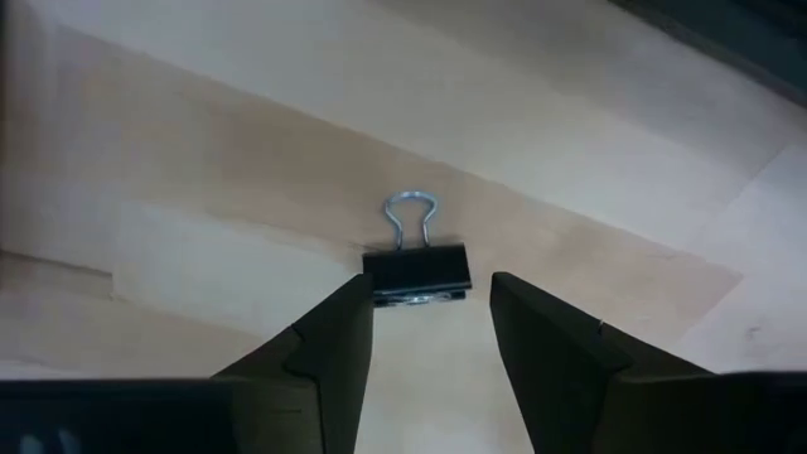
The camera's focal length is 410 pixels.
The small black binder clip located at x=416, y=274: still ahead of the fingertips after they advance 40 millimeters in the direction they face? No.
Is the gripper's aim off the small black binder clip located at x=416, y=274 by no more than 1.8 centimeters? Yes.
